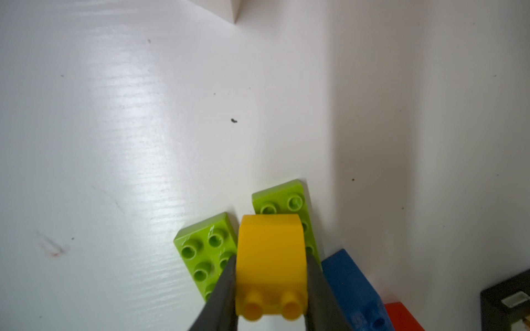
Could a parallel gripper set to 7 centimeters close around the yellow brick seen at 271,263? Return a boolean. True
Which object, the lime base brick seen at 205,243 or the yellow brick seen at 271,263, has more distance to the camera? The lime base brick
